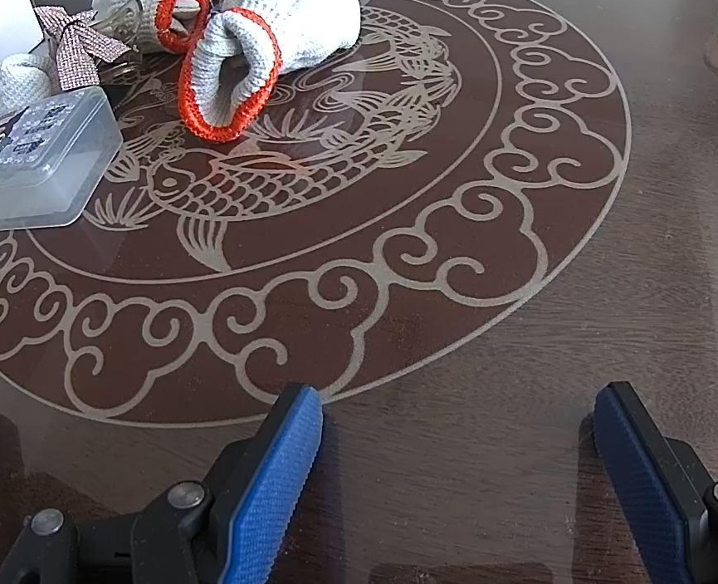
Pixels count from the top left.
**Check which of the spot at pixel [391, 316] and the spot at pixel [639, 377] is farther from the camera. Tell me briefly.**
My answer is the spot at pixel [391, 316].

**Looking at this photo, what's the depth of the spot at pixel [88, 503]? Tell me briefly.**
Roughly 12.4 centimetres from the viewpoint.

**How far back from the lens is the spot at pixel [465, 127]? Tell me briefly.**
Maybe 18.7 centimetres.

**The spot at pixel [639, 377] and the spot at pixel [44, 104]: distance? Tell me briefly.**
That's roughly 26.1 centimetres.

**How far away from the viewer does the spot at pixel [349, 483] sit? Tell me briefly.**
That's 11.9 centimetres.

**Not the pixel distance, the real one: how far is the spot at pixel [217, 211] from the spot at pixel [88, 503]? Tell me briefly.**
~10.9 centimetres

